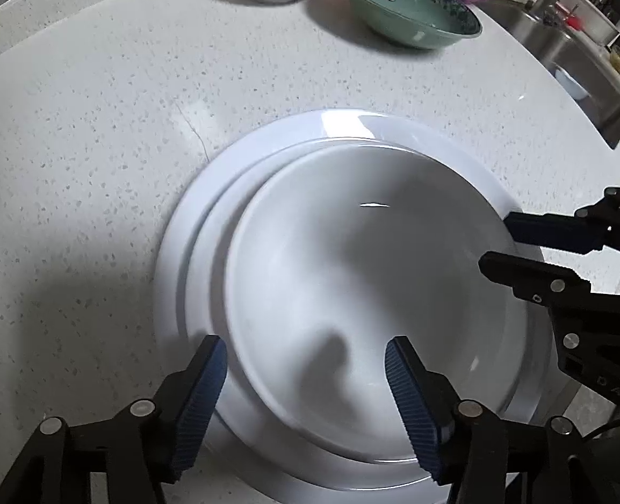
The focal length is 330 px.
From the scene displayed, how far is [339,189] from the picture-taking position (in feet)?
0.460

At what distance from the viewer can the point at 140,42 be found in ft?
0.584

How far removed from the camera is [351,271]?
135mm

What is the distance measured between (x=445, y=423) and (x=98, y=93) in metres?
0.226

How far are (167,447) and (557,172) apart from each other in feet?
0.909

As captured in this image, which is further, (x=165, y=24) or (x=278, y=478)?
(x=165, y=24)

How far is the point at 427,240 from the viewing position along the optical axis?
14.6 centimetres

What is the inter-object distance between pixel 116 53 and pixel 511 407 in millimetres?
313

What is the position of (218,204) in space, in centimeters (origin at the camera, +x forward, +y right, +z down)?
(12.9, -3.6, -1.9)

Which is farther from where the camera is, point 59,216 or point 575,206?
point 575,206

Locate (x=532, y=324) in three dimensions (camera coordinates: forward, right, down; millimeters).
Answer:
(133, 108, 34)

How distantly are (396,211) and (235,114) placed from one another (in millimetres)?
95

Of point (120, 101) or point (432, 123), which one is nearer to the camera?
point (120, 101)

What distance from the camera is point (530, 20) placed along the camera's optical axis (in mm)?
528

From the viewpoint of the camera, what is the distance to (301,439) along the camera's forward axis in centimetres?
10.1

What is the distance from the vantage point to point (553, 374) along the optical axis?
13.8 cm

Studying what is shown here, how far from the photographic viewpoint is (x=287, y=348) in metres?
0.119

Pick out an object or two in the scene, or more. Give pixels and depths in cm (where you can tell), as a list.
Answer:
- deep white plate (369,290): 13.4 cm
- larger white plate (182,258): 12.1 cm
- sink (578,71)
